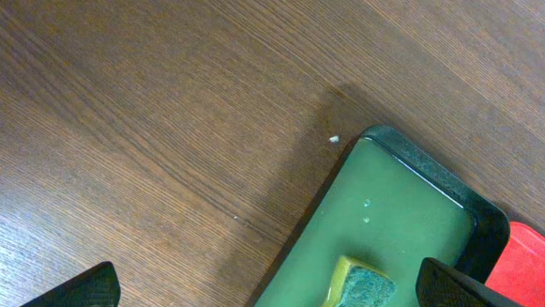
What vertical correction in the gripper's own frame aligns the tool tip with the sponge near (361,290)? 159 mm down
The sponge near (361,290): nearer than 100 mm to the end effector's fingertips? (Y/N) N
